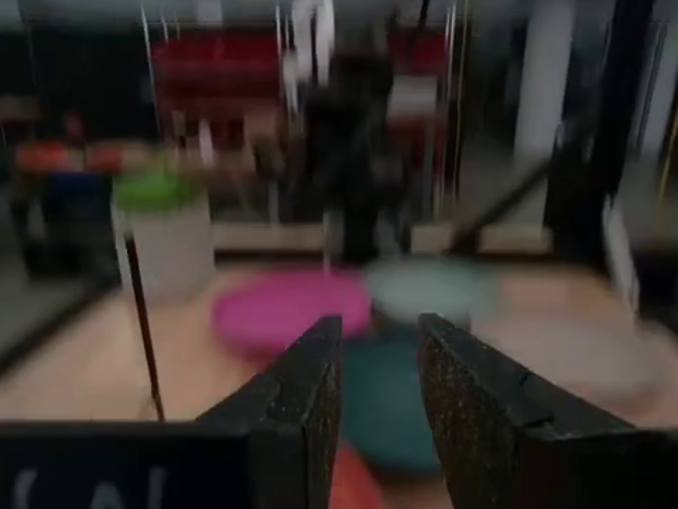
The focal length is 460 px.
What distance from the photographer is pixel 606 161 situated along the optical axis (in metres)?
0.658

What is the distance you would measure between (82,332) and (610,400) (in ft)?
1.883

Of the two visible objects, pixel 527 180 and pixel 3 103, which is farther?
pixel 3 103

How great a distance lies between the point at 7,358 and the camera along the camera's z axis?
1.564 ft

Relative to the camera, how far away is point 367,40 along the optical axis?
1.645 feet

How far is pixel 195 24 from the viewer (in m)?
3.694

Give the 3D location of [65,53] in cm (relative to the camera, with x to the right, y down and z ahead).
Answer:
(-214.8, -158.4, 360.8)

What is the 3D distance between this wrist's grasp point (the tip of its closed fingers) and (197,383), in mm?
387

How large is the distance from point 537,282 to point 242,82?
3471mm

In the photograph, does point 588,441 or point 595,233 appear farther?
point 595,233

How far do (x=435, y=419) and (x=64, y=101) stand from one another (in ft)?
14.517

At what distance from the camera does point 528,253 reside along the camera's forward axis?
0.747 metres

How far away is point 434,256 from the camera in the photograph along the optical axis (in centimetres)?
76.3

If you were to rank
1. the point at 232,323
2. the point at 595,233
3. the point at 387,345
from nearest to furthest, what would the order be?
1. the point at 387,345
2. the point at 232,323
3. the point at 595,233

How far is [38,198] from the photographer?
114.52 inches

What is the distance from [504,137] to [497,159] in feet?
0.725

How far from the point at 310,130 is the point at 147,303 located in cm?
32.9

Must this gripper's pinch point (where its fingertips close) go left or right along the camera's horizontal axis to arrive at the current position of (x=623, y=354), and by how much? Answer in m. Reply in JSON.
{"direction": "right", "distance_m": 0.295}

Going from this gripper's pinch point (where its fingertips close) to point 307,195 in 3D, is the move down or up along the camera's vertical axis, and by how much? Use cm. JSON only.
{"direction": "up", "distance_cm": 8.3}

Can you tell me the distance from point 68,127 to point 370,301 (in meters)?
3.995

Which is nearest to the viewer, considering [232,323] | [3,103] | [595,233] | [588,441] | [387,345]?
[588,441]

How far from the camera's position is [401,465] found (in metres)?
0.338

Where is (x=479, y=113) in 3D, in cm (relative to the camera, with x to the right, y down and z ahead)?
(143.4, -143.2, 464.2)

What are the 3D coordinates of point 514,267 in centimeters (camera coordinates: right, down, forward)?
(28.4, 2.2, 73.2)

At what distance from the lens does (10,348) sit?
1.594 feet

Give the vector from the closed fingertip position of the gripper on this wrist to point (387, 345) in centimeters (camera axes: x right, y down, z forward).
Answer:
(4.0, 7.5, 36.9)
